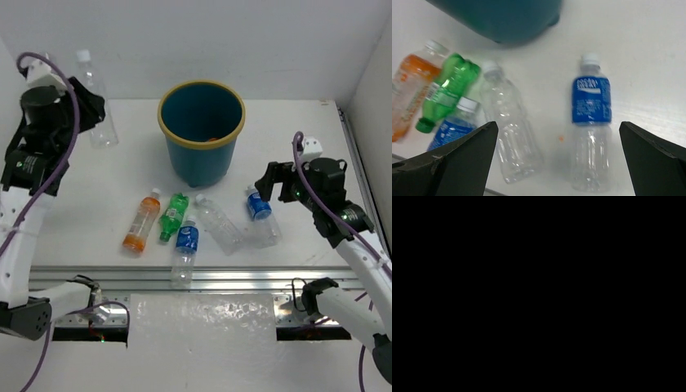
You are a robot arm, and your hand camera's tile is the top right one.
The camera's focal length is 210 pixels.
Query: If the end effector travels 200 mm straight along where it's pointed, does it stop short of the blue bottle at column 592, row 103?
Result: No.
Query: Which side would I find the blue bottle at column 592, row 103 on relative to my fingers, left or right?
Result: right
